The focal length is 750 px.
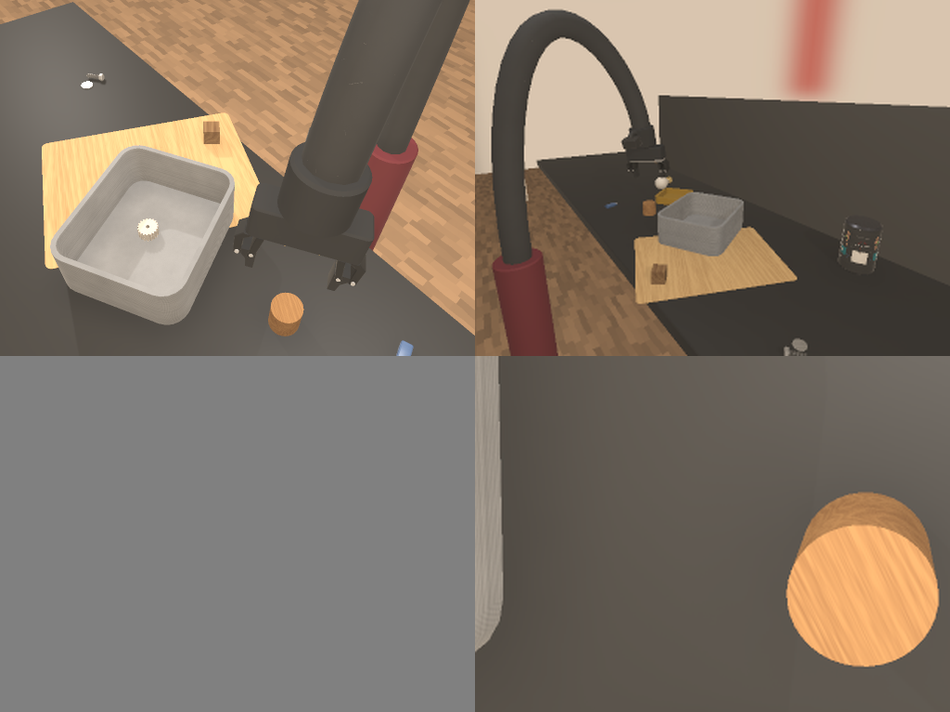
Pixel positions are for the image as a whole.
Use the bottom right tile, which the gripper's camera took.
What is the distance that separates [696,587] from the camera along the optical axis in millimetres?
241

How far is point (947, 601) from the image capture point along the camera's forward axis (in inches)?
8.85

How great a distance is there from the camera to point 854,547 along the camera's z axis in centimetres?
18.9

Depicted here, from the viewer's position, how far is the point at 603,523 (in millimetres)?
242

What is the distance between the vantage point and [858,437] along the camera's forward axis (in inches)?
8.55

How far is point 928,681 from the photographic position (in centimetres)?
23.3

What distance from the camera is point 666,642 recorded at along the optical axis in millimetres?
249

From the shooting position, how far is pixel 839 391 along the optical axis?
21.5 centimetres

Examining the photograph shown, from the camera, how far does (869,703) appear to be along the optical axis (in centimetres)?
24.0
